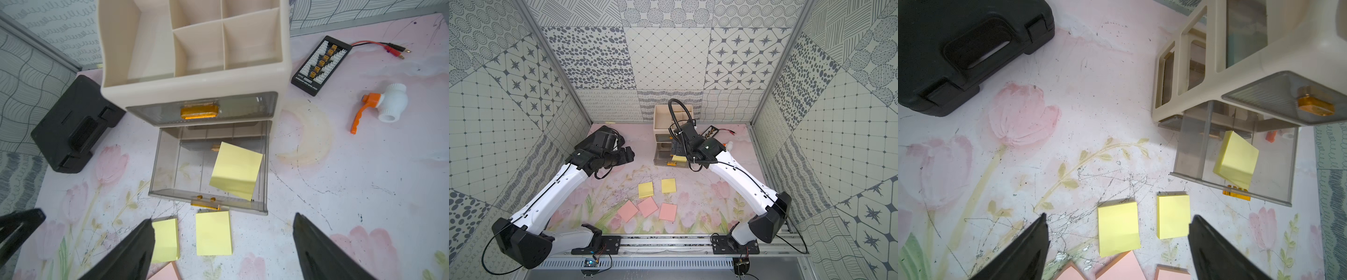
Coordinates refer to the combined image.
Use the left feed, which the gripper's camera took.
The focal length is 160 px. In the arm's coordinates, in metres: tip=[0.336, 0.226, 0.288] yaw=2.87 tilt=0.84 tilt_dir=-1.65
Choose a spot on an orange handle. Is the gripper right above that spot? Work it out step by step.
Orange handle: at (373, 100)
Where the gripper would land: (249, 207)
Error right in the picture ~ 0.269 m
Error up in the picture ~ 0.198 m
Picture right, in the arm's axes = (cos(yaw), sin(yaw)) = (cos(2.87), sin(2.87)) = (-0.963, 0.268)
Picture up, in the arm's axes = (-sin(yaw), cos(yaw)) = (-0.268, -0.963)
Move = error right * picture right + error up * picture up = 0.269 * (-0.963, 0.268) + 0.198 * (-0.268, -0.963) = (-0.312, -0.119) m
Goal = tip + move = (0.336, 0.226) + (-0.312, -0.119) = (0.024, 0.107) m
Distance to move = sqrt((-0.312)**2 + (-0.119)**2) = 0.334 m
Lined up (within 0.02 m)? 0.334 >= 0.02, so no
